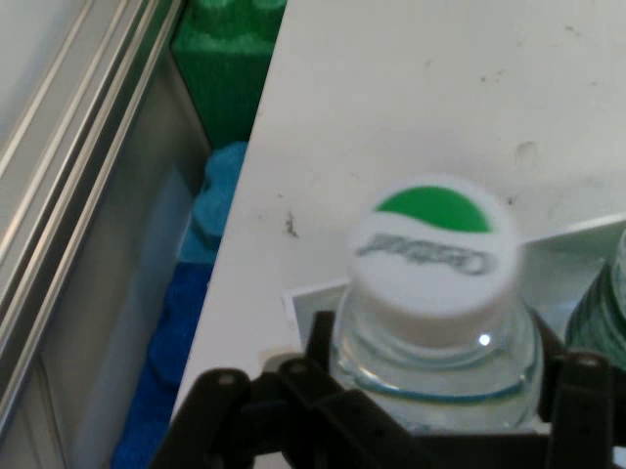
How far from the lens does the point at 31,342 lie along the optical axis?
1.264ft

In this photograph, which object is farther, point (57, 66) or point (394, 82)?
point (57, 66)

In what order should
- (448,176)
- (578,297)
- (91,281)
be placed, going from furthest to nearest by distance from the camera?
(91,281), (448,176), (578,297)

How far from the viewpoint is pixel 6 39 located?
0.45 meters

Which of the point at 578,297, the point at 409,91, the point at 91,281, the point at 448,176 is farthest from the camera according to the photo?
the point at 91,281

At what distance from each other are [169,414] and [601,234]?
409mm

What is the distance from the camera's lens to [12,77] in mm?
458

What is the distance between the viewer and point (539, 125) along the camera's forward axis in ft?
1.17

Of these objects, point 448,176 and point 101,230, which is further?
point 101,230

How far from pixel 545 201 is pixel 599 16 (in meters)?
0.15

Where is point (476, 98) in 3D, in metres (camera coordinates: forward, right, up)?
(0.372, 0.102, 0.085)

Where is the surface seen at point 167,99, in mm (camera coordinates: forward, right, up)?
(723, -177, 164)

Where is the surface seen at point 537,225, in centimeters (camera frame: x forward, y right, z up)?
(32.2, 12.1, 0.5)

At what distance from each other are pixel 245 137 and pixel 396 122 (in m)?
0.33

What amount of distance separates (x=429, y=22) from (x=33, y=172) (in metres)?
0.29

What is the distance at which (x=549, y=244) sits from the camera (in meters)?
0.23

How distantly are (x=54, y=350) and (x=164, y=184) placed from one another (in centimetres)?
26.5

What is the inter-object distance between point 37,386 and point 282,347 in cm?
30.6

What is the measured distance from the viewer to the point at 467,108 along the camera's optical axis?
14.52 inches

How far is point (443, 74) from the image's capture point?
386mm

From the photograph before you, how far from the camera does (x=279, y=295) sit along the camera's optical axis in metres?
0.32

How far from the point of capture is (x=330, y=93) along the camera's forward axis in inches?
15.41

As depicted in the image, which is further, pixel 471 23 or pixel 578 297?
pixel 471 23
